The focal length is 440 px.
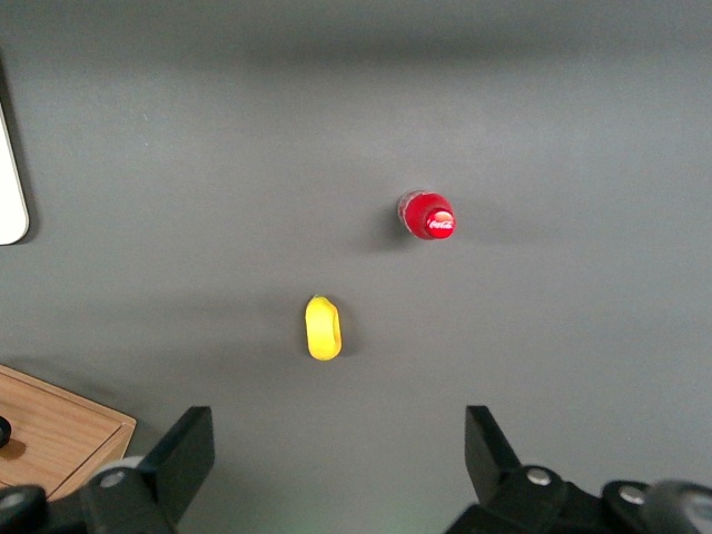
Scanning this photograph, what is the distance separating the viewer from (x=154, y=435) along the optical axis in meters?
0.64

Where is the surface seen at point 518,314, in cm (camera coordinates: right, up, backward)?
(21.8, -7.1, -61.6)

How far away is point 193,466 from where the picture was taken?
0.417 feet

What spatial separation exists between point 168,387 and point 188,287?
0.15 meters

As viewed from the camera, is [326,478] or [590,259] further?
[326,478]

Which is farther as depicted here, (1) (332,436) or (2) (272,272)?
(1) (332,436)

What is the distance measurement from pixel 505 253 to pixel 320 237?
0.816 ft

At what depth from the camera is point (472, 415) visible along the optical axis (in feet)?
0.44

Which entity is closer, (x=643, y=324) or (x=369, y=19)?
(x=369, y=19)

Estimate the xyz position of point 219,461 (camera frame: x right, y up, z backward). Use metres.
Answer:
(-0.211, -0.292, -0.655)

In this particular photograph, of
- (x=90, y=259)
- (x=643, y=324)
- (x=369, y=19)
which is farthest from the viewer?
(x=643, y=324)

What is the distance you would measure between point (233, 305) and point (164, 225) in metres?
0.14

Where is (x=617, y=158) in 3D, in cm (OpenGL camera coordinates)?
(33.0, 13.6, -57.5)

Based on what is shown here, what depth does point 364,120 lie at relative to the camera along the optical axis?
0.55 m

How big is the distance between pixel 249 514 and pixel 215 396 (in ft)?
0.65

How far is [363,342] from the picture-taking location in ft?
2.02

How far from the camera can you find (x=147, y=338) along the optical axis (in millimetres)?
606

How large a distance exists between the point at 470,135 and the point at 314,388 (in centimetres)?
40.4

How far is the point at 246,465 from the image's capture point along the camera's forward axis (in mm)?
651

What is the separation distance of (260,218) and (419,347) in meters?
0.28

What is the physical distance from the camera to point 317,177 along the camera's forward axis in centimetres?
56.3

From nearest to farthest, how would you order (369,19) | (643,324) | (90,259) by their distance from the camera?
(369,19)
(90,259)
(643,324)

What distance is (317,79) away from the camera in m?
0.54
